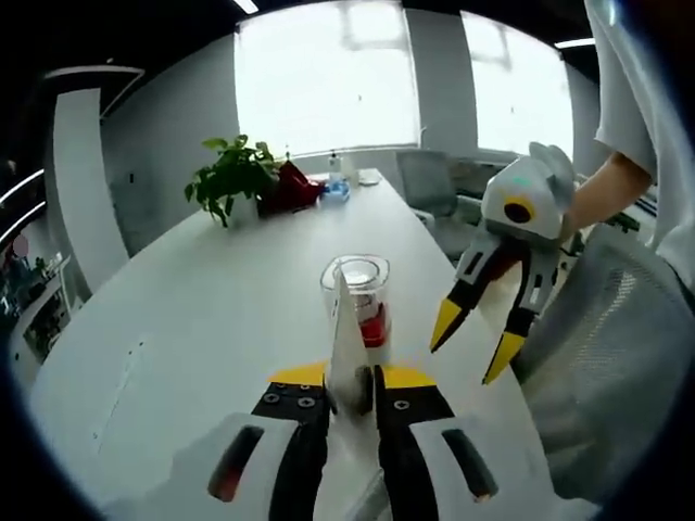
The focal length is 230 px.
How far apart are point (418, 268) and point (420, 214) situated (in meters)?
0.794

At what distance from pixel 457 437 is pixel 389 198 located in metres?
0.889

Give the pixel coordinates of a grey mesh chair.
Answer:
[608,380]

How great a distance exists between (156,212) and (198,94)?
1540mm

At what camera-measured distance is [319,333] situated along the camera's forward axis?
309 millimetres

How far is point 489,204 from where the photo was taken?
160 mm

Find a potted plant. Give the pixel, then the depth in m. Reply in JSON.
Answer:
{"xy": [228, 179], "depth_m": 0.658}

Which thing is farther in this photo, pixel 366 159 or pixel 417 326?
pixel 366 159

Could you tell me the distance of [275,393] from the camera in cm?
7.5

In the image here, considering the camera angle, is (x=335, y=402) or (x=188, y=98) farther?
(x=188, y=98)

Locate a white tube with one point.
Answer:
(345, 331)

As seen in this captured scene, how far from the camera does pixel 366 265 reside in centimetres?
14.1

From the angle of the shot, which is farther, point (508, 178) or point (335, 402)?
point (508, 178)

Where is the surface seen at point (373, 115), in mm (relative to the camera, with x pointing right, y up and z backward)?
(201, 1397, -1902)

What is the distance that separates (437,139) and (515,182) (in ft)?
7.405

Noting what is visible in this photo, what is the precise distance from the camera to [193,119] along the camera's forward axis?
1.697 metres

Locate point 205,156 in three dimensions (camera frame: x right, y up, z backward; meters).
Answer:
(-1.576, 1.112, -1.924)

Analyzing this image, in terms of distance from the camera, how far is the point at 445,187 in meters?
1.494

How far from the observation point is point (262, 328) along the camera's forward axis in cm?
32.2

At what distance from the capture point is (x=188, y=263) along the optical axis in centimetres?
55.2
